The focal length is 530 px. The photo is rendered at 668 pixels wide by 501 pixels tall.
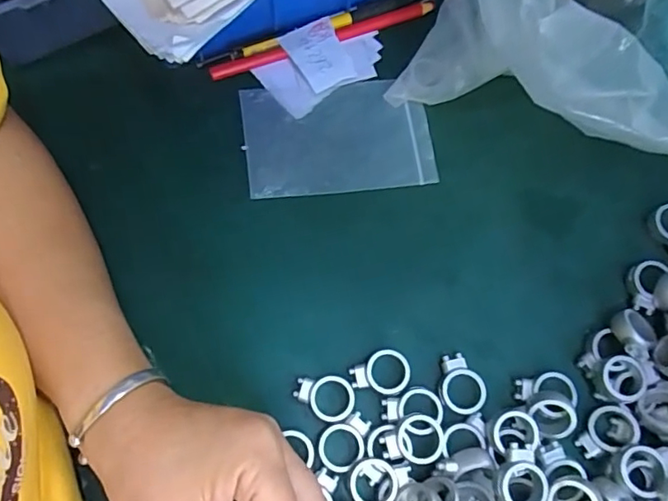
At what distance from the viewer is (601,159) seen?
36.2 cm

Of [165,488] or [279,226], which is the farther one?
[279,226]

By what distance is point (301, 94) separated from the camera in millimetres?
365

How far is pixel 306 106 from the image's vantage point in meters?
0.36

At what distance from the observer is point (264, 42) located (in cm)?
36.8

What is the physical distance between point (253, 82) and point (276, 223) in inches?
4.00

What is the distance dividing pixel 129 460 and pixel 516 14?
252 mm

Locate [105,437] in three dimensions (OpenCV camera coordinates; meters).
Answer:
(-0.097, 0.079, 0.220)

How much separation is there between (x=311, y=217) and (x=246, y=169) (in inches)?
2.11

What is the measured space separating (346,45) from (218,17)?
0.13m

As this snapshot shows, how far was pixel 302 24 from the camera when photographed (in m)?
0.38

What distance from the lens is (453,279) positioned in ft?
1.11

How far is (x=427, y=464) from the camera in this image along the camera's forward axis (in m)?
0.29

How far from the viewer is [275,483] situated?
21.6 centimetres

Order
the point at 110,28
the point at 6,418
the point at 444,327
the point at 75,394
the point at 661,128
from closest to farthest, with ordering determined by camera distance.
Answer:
1. the point at 6,418
2. the point at 75,394
3. the point at 661,128
4. the point at 444,327
5. the point at 110,28

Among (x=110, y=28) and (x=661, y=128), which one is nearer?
(x=661, y=128)

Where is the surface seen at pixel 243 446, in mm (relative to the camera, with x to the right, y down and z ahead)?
(-38, 81, 218)

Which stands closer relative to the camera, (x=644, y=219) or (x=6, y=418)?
(x=6, y=418)

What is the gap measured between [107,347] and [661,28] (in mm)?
353

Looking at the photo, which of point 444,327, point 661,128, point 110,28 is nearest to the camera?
point 661,128

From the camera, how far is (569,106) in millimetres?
266

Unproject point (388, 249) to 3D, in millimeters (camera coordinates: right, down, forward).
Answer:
(34, 0, 343)

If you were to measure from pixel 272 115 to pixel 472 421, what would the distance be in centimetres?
22.8
